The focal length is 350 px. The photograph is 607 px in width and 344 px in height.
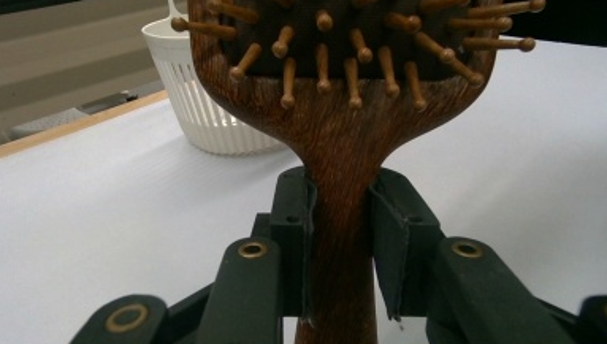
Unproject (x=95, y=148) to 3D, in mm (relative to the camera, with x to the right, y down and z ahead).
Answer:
(-206, -24, 341)

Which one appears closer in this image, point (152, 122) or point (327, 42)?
point (327, 42)

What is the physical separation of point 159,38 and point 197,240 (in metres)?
0.149

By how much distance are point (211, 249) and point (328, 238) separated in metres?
0.146

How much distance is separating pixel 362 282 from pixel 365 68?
53mm

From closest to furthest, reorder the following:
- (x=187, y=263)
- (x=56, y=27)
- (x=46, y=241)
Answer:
(x=187, y=263)
(x=46, y=241)
(x=56, y=27)

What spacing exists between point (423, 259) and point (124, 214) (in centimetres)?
23.7

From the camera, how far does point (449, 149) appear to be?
0.274 m

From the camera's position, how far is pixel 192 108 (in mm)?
280

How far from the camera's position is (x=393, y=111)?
84 mm

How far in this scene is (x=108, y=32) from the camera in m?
1.225

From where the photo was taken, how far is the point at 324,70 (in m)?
0.079

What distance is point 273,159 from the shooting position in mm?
290

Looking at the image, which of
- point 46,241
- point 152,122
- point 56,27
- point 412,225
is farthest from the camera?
point 56,27

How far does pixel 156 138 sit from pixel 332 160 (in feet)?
0.994

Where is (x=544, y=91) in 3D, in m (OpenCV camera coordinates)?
(0.240, -0.081, 0.340)

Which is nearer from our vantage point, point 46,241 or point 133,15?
point 46,241

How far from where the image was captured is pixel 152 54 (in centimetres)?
27.6

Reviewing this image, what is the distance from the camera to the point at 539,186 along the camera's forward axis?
0.748ft

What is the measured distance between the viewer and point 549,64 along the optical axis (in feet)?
1.285

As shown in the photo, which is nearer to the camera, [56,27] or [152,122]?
[152,122]

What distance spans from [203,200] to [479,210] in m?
0.189

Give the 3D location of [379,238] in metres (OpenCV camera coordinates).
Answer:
(0.018, 0.016, 0.083)
